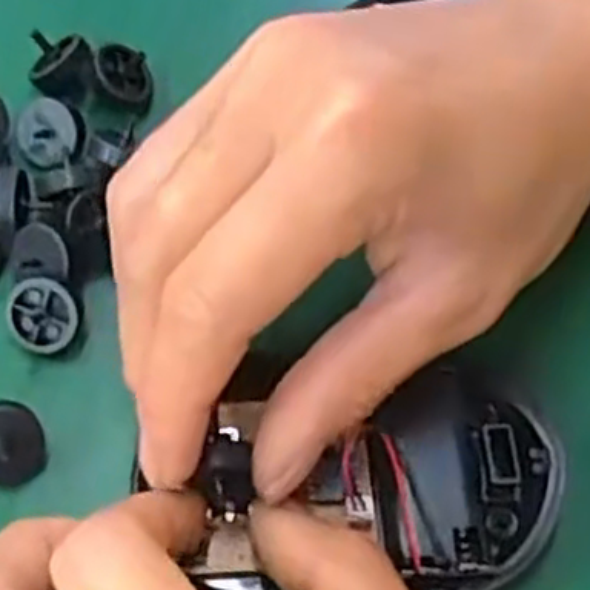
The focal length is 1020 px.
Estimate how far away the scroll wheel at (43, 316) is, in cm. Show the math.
Edge pixels: (43, 276), (43, 355)
Physical size ≈ 2.0 cm
Size in the image = 355 - 276 = 79 px
Depth = focal length * physical size / size in the image = 1020 * 2.0 / 79 = 25.8 cm
